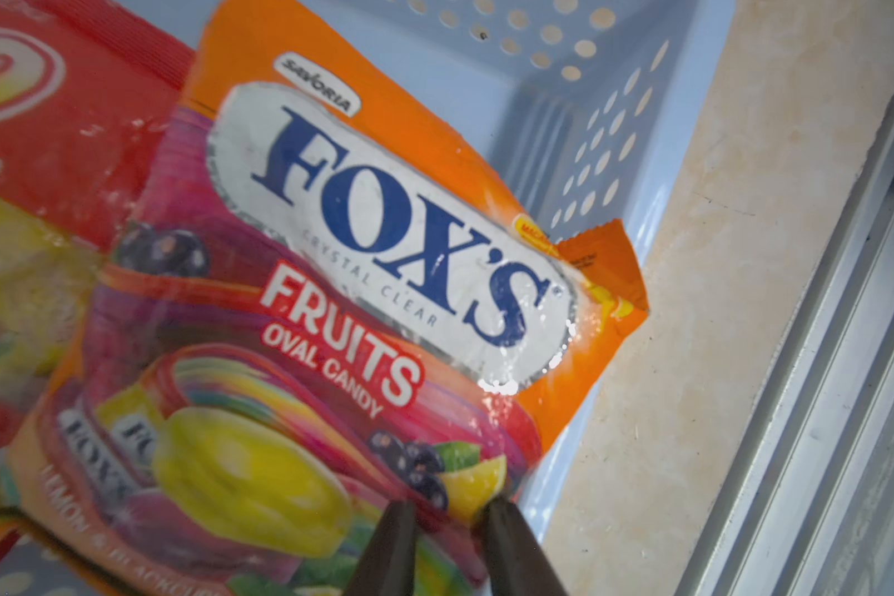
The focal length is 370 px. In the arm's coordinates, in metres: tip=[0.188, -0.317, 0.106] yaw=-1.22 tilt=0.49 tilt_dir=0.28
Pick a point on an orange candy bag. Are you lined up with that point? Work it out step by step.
Orange candy bag: at (347, 341)
Going straight down, the gripper lands at: (440, 511)
Gap right in the image ≈ -0.021 m
Gap up in the image ≈ 0.042 m
Image right, in the arm's axes = (cos(yaw), sin(yaw)) = (cos(-1.22), sin(-1.22)) = (0.344, -0.939)
Image up, in the arm's axes = (-sin(yaw), cos(yaw)) = (0.939, 0.344)
Move = gap right * image right + gap up * image up = -0.021 * (0.344, -0.939) + 0.042 * (0.939, 0.344) = (0.032, 0.034) m
Goal = tip + move = (0.188, -0.317) + (0.032, 0.034) = (0.220, -0.283) m
Length of the move = sqrt(0.032^2 + 0.034^2) = 0.047 m
Lined up (within 0.02 m)? 0.047 >= 0.02, so no
